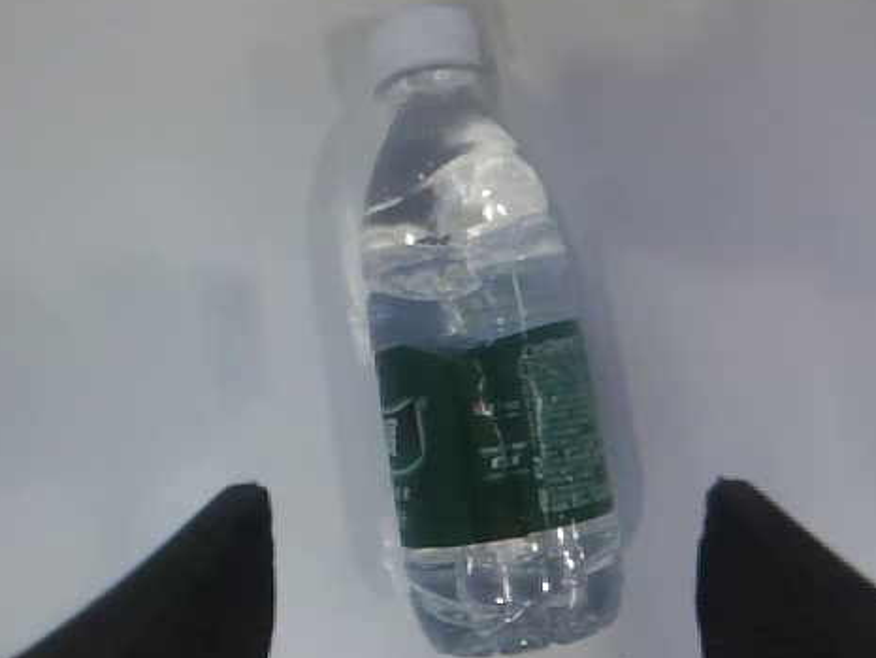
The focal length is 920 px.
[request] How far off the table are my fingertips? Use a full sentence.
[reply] The tool tip's height over the table is 17.3 cm.
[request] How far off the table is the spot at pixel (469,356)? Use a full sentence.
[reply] Relative to the table, the height of the spot at pixel (469,356) is 5.8 cm.
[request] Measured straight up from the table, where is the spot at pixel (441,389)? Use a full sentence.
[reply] Relative to the table, the height of the spot at pixel (441,389) is 5.6 cm.
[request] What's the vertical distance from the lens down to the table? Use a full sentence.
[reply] The lens's height over the table is 29.6 cm.
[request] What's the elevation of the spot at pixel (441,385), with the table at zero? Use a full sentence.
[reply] Measured up from the table, the spot at pixel (441,385) is at 5.6 cm.
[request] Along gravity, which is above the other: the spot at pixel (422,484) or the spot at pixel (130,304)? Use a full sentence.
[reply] The one that's higher is the spot at pixel (422,484).
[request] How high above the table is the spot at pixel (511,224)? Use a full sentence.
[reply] Relative to the table, the height of the spot at pixel (511,224) is 5.2 cm.
